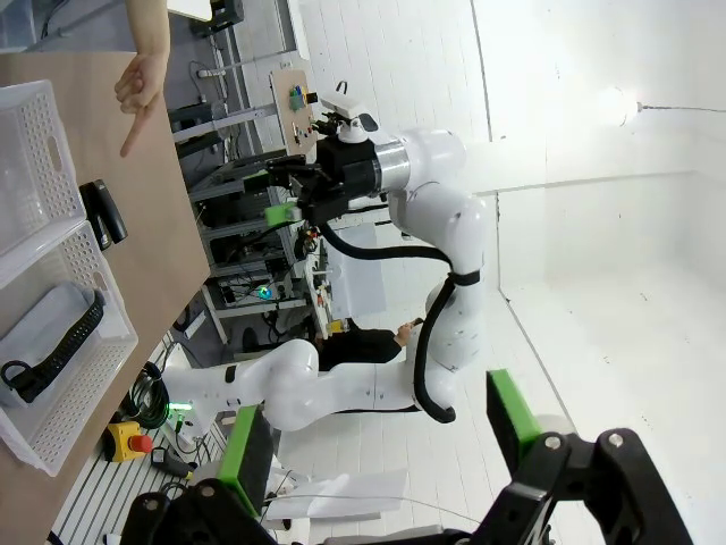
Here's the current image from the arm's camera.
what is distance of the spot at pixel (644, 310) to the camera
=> ~3.129 metres
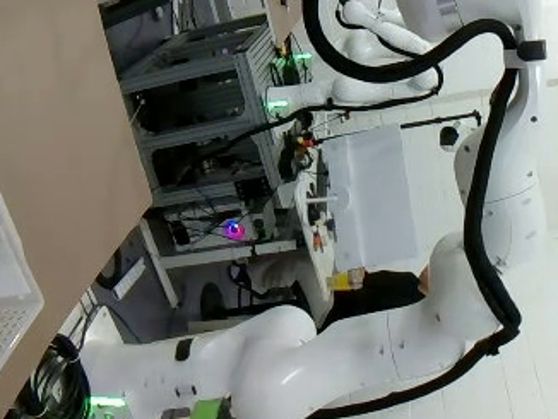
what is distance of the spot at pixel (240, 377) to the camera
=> ~0.886 metres
